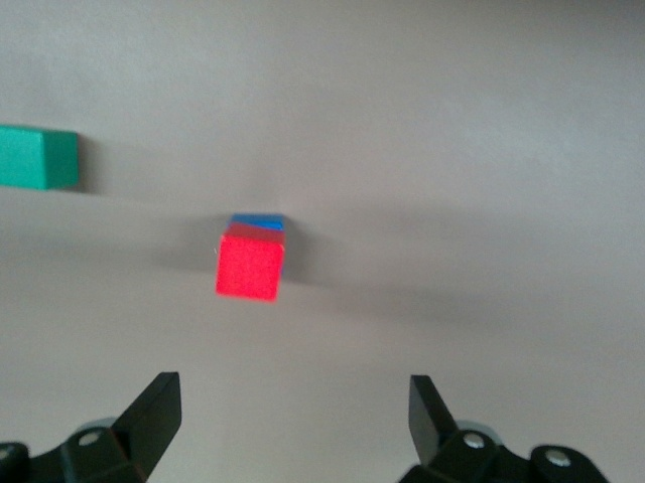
| the red block at (252,251) offset from gripper (L/R) | Left: 0.045 m |
| fingers to the red block at (252,251) forward along the approach axis | 0.150 m |
| fingertip centering move for the green cube at (38,158) | Left: 0.225 m, up: 0.111 m |
| remaining fingertip advance to the green cube at (38,158) | 0.173 m |
